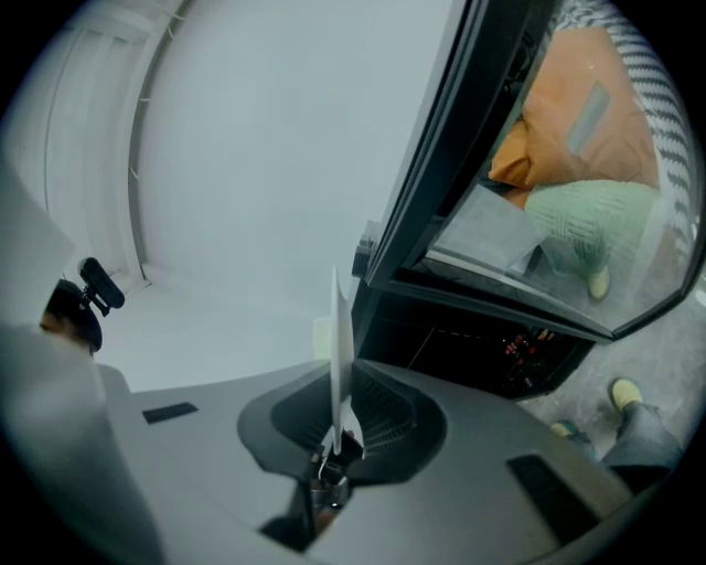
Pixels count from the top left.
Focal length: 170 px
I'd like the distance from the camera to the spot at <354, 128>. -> From where the picture was taken, the spot at <354, 128> is about 48.0 cm away.
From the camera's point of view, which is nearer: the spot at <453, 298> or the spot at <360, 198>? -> The spot at <453, 298> and the spot at <360, 198> differ in depth, and the closer of them is the spot at <453, 298>.
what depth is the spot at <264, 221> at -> The distance from the camera to the spot at <264, 221> is 66.0 cm.
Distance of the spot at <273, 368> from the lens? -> The depth of the spot at <273, 368> is 69.9 cm.
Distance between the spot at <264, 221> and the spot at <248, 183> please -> Between the spot at <264, 221> and the spot at <248, 183>, the distance is 18.2 cm.
